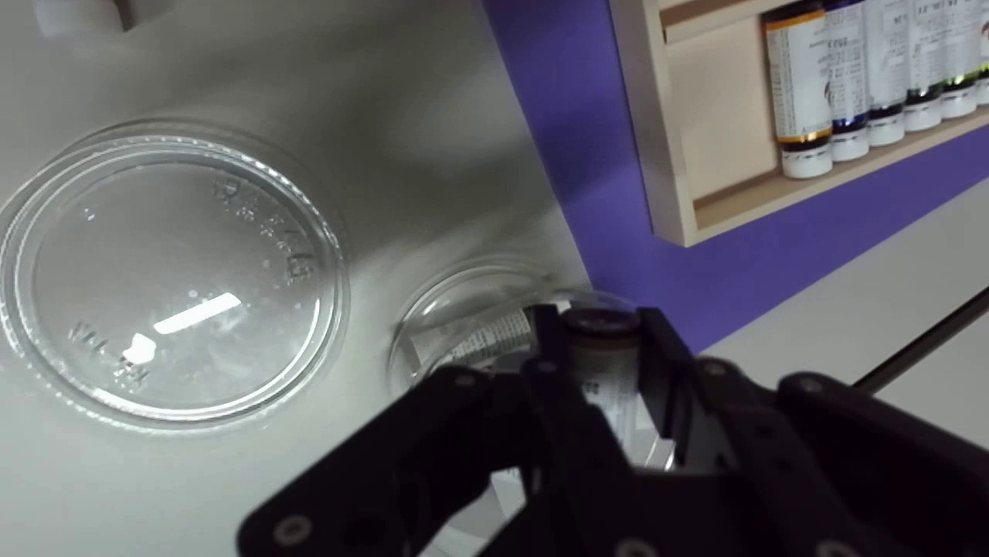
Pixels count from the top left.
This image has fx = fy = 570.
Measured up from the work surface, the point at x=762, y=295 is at 0.0 inches.
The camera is 9.4 inches above the work surface.
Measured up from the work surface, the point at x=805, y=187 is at 1.1 inches.
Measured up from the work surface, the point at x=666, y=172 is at 0.8 inches.
